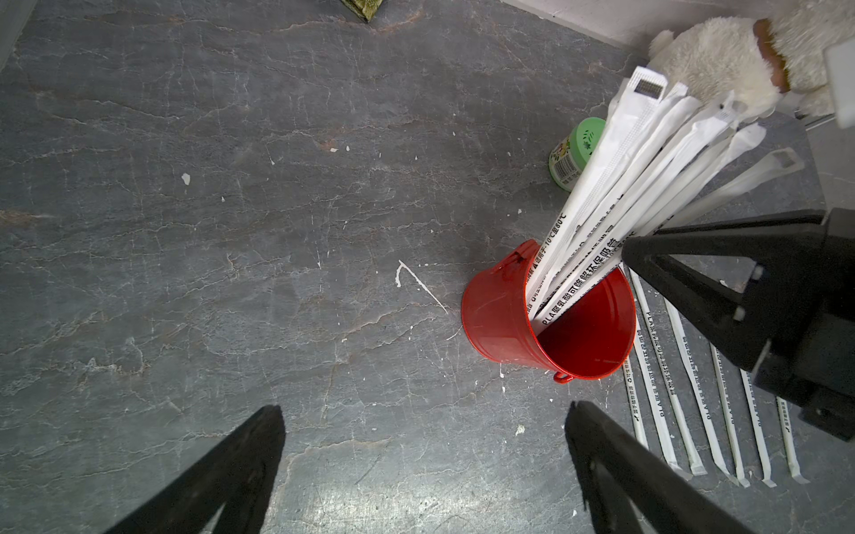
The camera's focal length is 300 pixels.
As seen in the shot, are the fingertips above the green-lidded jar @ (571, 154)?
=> No.
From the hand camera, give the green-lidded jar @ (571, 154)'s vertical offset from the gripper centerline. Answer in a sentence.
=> In the gripper's frame, the green-lidded jar @ (571, 154) sits relative to its pointing line, up or down, at 3.1 cm up.
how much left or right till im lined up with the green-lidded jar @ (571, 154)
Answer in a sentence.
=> The side offset from the fingertips to the green-lidded jar @ (571, 154) works out to 16.3 cm to the right.
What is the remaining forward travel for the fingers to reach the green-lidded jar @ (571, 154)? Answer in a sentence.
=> The fingertips would draw level with the green-lidded jar @ (571, 154) after a forward move of 28.6 cm.
